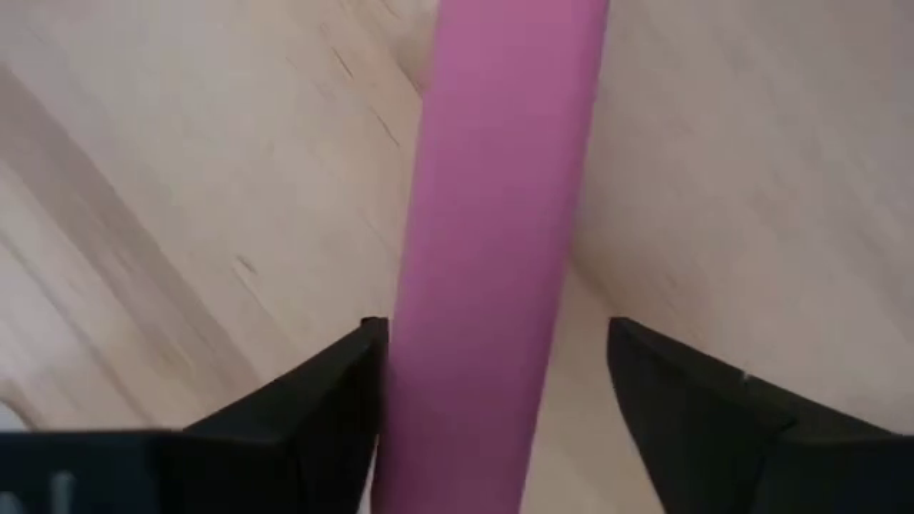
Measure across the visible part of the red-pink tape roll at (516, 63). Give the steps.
Real size ≈ 2.9 cm
Edges: (406, 243), (563, 268)
Size in the image = √((563 − 406)² + (268 − 243)²) = 159 px
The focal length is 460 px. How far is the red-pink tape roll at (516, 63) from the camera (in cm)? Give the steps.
Depth = focal length × real size ÷ size in the image = 460 × 2.9 ÷ 159 = 8.4 cm
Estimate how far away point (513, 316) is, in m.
0.084
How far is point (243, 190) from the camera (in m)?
0.166
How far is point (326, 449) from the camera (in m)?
0.069
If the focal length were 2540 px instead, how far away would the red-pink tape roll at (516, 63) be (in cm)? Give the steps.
Depth = focal length × real size ÷ size in the image = 2540 × 2.9 ÷ 159 = 46.3 cm
